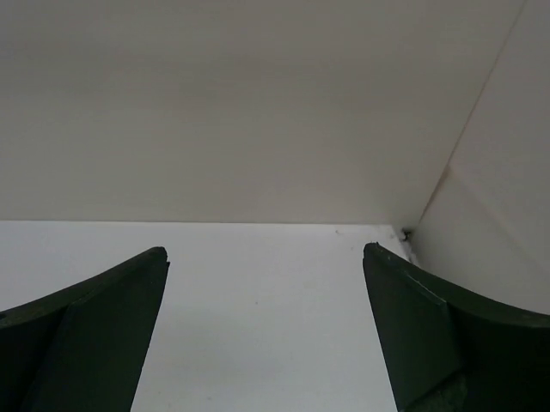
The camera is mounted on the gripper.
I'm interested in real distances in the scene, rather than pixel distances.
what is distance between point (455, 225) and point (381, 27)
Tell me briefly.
Best guess: 33.7 cm.

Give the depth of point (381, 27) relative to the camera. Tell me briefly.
The camera is 42.3 cm from point (381, 27).

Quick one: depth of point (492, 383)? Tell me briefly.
Around 6.2 cm.

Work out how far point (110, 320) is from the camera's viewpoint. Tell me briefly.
It's roughly 10.0 cm from the lens.

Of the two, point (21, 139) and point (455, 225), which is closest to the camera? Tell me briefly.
Point (21, 139), by the look of it.

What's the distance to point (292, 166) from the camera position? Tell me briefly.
I'd say 54.3 cm.

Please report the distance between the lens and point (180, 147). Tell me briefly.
Point (180, 147) sits about 50.3 cm away.

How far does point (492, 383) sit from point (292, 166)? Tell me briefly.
They're about 49.2 cm apart.

